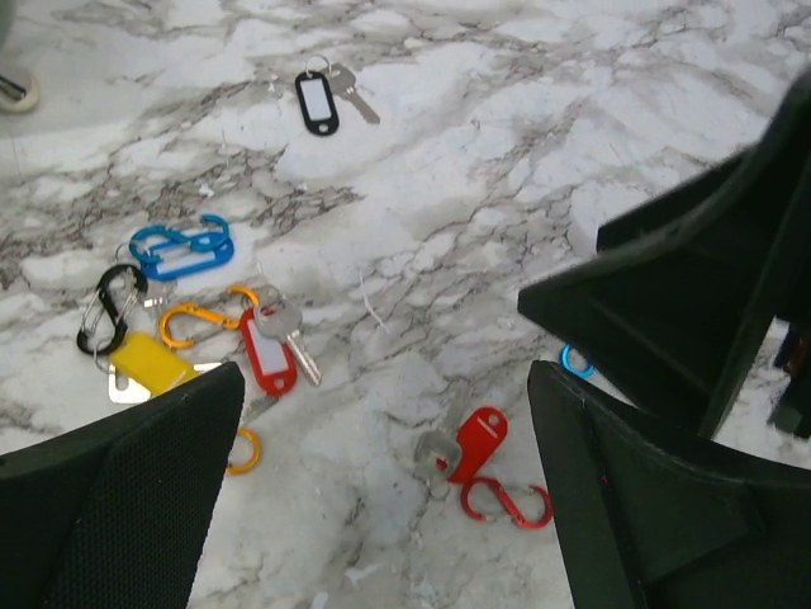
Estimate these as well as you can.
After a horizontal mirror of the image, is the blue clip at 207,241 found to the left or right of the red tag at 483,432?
right
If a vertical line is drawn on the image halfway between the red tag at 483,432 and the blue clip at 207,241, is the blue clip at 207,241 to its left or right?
left
